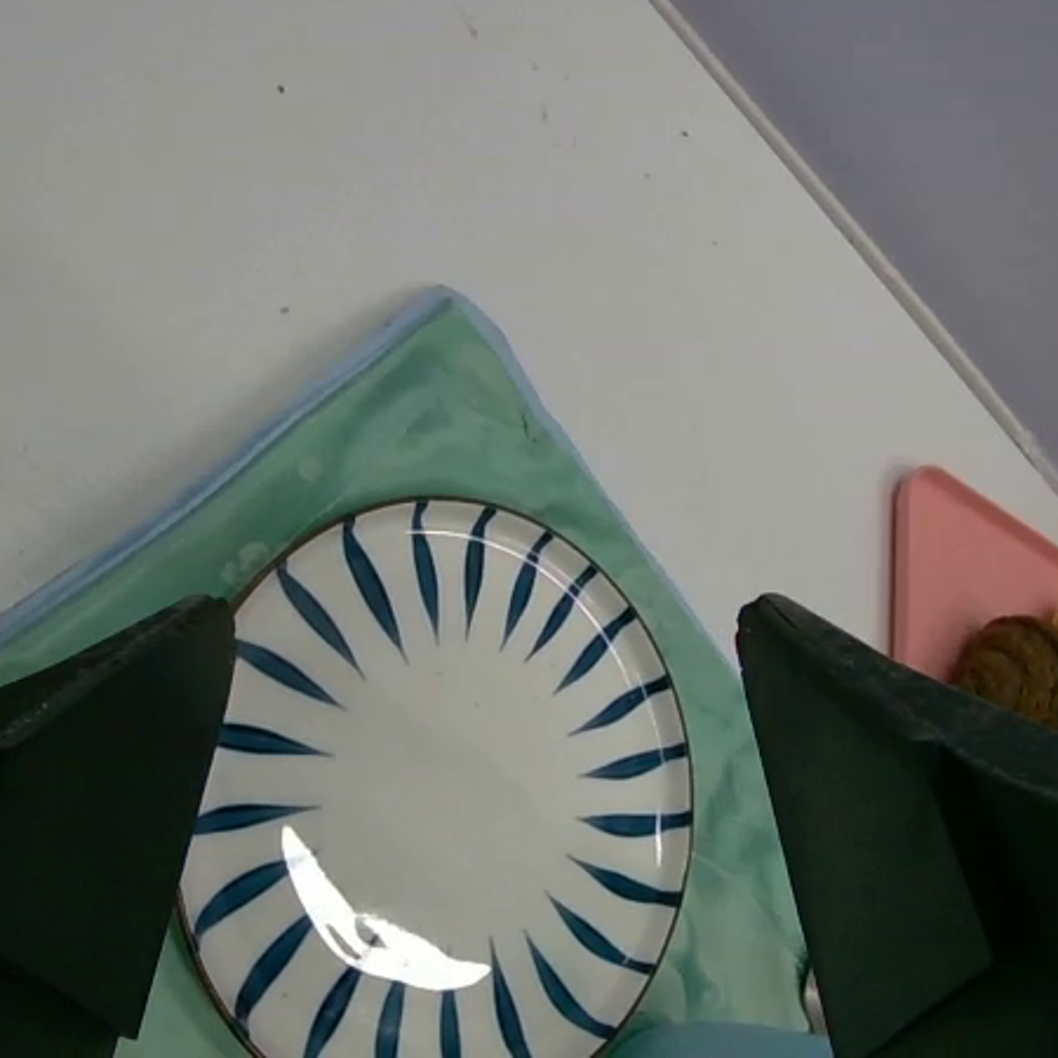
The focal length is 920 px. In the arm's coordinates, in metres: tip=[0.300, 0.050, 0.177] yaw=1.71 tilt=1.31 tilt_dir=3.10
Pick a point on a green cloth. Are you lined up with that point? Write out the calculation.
Green cloth: pixel (433, 412)
Spot straight below the gripper: (199, 719)
Gap right in the image: about 0.068 m
Gap up in the image: about 0.115 m
Image right, in the arm's axes = (cos(yaw), sin(yaw)) = (cos(1.71), sin(1.71)) = (-0.139, 0.990)
Image up, in the arm's axes = (-sin(yaw), cos(yaw)) = (-0.990, -0.139)
Move = gap right * image right + gap up * image up = 0.068 * (-0.139, 0.990) + 0.115 * (-0.990, -0.139) = (-0.123, 0.051) m
Goal = tip + move = (0.300, 0.050) + (-0.123, 0.051) = (0.177, 0.101) m
Length of the move = sqrt((-0.123)^2 + 0.051^2) = 0.133 m
Lined up (within 0.02 m)? 0.133 >= 0.02, so no
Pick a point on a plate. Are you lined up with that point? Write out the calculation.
Plate: pixel (445, 840)
Spot straight below the gripper: (199, 719)
Gap right in the image: about 0.085 m
Gap up in the image: about -0.033 m
Image right, in the arm's axes = (cos(yaw), sin(yaw)) = (cos(1.71), sin(1.71)) = (-0.139, 0.990)
Image up, in the arm's axes = (-sin(yaw), cos(yaw)) = (-0.990, -0.139)
Move = gap right * image right + gap up * image up = 0.085 * (-0.139, 0.990) + (-0.033) * (-0.990, -0.139) = (0.021, 0.089) m
Goal = tip + move = (0.300, 0.050) + (0.021, 0.089) = (0.321, 0.139) m
Length of the move = sqrt(0.021^2 + 0.089^2) = 0.091 m
Lined up (within 0.02 m)? 0.091 >= 0.02, so no
